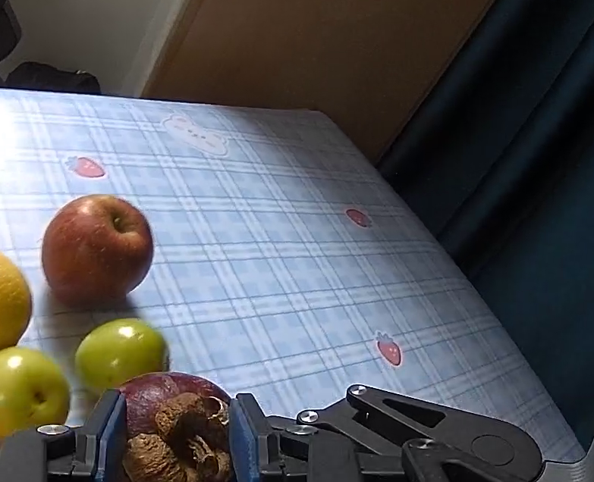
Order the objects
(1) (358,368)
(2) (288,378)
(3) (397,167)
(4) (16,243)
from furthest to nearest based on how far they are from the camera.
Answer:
(3) (397,167), (1) (358,368), (2) (288,378), (4) (16,243)

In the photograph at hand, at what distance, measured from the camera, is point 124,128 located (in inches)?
18.01

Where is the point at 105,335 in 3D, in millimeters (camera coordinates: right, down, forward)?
(-91, 45, 260)

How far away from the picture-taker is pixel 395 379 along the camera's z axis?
1.354 ft

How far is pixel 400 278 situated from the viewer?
516 mm

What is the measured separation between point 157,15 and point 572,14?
0.897 meters

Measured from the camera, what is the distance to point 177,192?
42.9 centimetres

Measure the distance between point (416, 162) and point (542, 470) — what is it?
59.0cm

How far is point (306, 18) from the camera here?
0.619 meters

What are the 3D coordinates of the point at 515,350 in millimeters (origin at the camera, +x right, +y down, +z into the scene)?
(228, 108, 550)

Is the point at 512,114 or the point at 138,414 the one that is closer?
the point at 138,414

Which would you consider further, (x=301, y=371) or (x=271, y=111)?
(x=271, y=111)

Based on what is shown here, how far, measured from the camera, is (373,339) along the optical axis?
1.414 ft

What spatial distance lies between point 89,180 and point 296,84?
0.356m

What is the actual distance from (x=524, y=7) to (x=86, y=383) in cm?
61.8

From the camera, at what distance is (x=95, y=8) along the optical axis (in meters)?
1.154

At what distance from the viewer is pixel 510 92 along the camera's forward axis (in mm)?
651

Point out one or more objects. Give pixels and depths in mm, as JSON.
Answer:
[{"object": "dried brown calyx", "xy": [176, 459], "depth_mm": 142}, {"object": "red apple", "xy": [98, 248], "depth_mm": 278}]
